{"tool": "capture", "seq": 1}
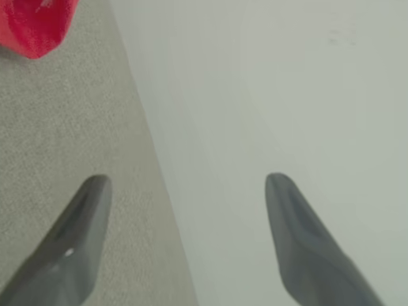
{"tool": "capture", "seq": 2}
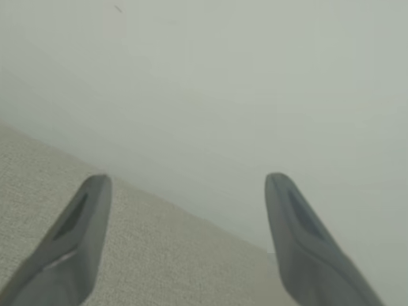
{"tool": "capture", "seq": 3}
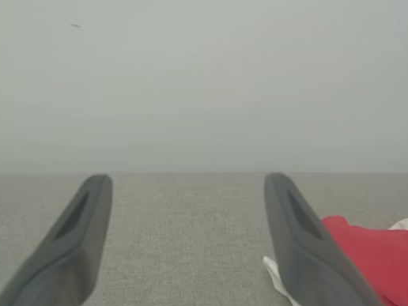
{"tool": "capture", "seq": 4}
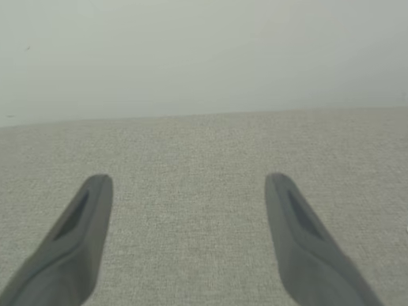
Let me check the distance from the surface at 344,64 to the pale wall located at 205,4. around 22.6 centimetres
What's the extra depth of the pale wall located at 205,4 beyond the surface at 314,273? around 46.7 centimetres
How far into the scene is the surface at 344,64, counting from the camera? around 58.2 centimetres
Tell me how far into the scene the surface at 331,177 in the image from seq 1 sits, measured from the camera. around 65.2 centimetres
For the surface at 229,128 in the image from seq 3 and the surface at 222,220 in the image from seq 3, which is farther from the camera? the surface at 229,128 in the image from seq 3
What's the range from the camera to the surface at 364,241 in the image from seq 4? around 25.3 centimetres
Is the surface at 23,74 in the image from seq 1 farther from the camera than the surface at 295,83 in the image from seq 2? no
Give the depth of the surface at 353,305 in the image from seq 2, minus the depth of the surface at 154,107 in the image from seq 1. -56.7 centimetres
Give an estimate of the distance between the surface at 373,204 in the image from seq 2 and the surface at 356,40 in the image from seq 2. around 29.9 centimetres
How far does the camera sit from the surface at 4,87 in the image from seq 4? around 61.3 centimetres
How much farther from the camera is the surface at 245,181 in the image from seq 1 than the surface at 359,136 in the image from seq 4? 29.7 centimetres
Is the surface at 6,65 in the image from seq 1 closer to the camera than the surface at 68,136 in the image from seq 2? yes
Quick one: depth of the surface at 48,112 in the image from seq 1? around 23.0 centimetres
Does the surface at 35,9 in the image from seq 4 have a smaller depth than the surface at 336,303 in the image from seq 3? no
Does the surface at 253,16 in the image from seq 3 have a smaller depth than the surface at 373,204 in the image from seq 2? yes
